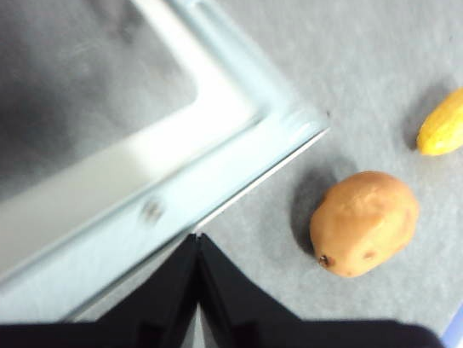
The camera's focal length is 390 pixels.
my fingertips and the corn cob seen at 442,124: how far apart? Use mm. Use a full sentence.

The distance from the fingertips to the corn cob seen at 442,124 is 340 millimeters.

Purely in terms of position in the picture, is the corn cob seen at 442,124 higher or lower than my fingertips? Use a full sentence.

In the picture, the corn cob seen at 442,124 appears higher than the fingertips.

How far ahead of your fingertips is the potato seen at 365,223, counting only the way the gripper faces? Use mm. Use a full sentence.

In the pointing direction, the distance still to close between the jaws and the potato seen at 365,223 is 125 millimeters.

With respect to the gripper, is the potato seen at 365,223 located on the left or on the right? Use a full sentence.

In the photo, the potato seen at 365,223 is found to the right of the gripper.

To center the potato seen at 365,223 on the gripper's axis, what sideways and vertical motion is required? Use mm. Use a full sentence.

The sideways and vertical offset from the gripper's axis to the potato seen at 365,223 is 111 millimeters right and 54 millimeters down.

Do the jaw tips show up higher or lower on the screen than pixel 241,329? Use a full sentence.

The jaw tips are higher in the image.

